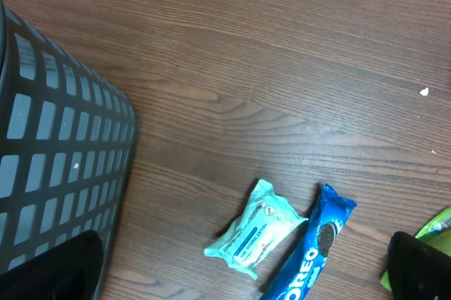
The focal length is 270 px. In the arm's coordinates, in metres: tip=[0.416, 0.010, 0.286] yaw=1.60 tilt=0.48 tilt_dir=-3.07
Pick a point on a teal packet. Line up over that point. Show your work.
Teal packet: at (269, 219)
Spot straight below the gripper: (245, 178)
Offset right in the image ≈ 0.033 m
Offset up in the image ≈ -0.051 m
Image right, in the arm's axes = (cos(yaw), sin(yaw)) = (cos(1.60), sin(1.60)) = (-0.029, 1.000)
Image up, in the arm's axes = (-sin(yaw), cos(yaw)) = (-1.000, -0.029)
Move = offset right × image right + offset up × image up = 0.033 × (-0.029, 1.000) + (-0.051) × (-1.000, -0.029) = (0.050, 0.034) m
Target = tip + move = (0.416, 0.010) + (0.050, 0.034) = (0.466, 0.044) m
Distance to move = √(0.050² + 0.034²) = 0.060 m
Lined up before moving (within 0.02 m)? 0.060 ≥ 0.02, so no
